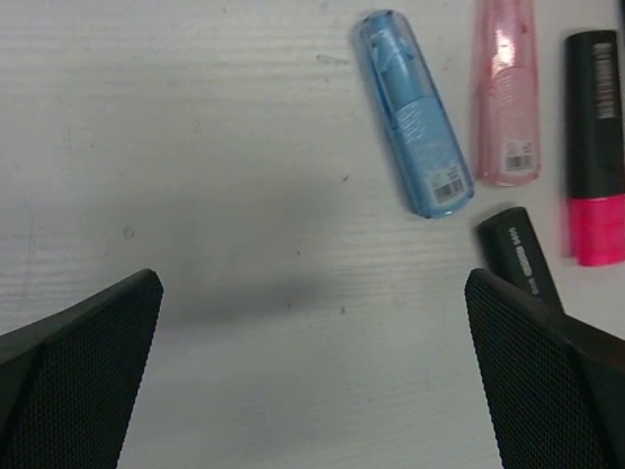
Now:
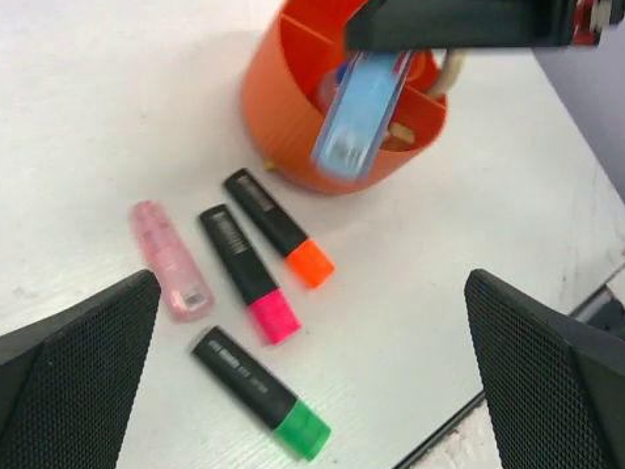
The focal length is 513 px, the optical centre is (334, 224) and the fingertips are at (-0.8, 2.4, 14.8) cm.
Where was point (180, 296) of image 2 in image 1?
[504, 150]
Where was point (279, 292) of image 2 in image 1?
[624, 200]
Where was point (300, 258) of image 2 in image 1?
out of view
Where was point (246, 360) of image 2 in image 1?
[541, 272]
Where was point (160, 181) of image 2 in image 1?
out of view
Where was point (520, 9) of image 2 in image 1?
out of view
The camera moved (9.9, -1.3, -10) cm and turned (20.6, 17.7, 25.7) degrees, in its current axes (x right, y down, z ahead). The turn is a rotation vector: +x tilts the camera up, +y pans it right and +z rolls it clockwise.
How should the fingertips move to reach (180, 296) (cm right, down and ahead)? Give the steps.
Same point in image 1: (504, 150)
Lens distortion: small
With the camera's turn undone = (504, 150) rotated by (-20.6, -17.7, -25.7) degrees = (337, 302)
Parallax in x = 337 - 180 = 157 px
Pixels from centre = 337 - 334 = 3 px
Depth = (focal length · move right - pixels from centre · move ahead) / parallax = (513 · 9.9 - 3 · (-10)) / 157 = (5078.7 - (-30)) / 157 = 5108.7 / 157 = 32.5 cm
Right of the camera = (x - centre x) · depth / focal length = (180 - 334) · 32.5 / 513 = -9.8 cm
Down from the camera = (y - centre y) · depth / focal length = (296 - 224) · 32.5 / 513 = 4.6 cm
From the fingertips = (right, down, depth) - fingertips = (-9.8, 4.6, 32.5) - (-0.8, 2.4, 14.8) = (-9.0, 2.2, 17.7) cm
Is that point where the fingertips would close? no
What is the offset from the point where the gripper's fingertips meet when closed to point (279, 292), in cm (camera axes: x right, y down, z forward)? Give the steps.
Same point in image 1: (624, 200)
Lens distortion: small
With the camera's turn undone = (624, 200) rotated by (-20.6, -17.7, -25.7) degrees = (451, 296)
Parallax in x = 451 - 279 = 172 px
Pixels from centre = 451 - 334 = 117 px
Depth = (focal length · move right - pixels from centre · move ahead) / parallax = (513 · 9.9 - 117 · (-10)) / 172 = (5078.7 - (-1170)) / 172 = 6248.7 / 172 = 36.3 cm
Right of the camera = (x - centre x) · depth / focal length = (279 - 334) · 36.3 / 513 = -3.9 cm
Down from the camera = (y - centre y) · depth / focal length = (292 - 224) · 36.3 / 513 = 4.8 cm
From the fingertips = (right, down, depth) - fingertips = (-3.9, 4.8, 36.3) - (-0.8, 2.4, 14.8) = (-3.1, 2.4, 21.5) cm
Is that point where the fingertips would close? no
